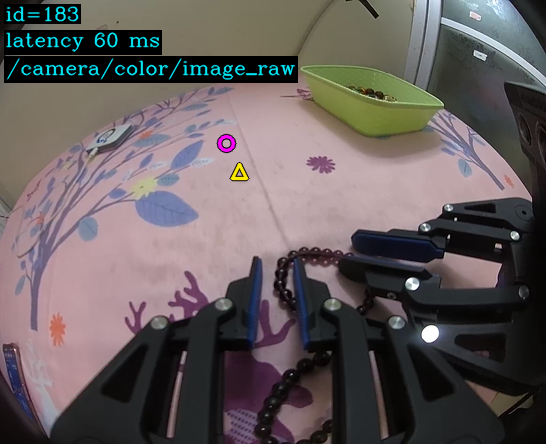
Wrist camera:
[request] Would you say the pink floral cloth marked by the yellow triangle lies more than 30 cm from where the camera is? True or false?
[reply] false
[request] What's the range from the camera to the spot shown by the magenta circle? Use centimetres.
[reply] 21.9 cm
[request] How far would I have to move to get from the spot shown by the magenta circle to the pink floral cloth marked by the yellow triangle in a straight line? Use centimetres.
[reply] 5.5 cm
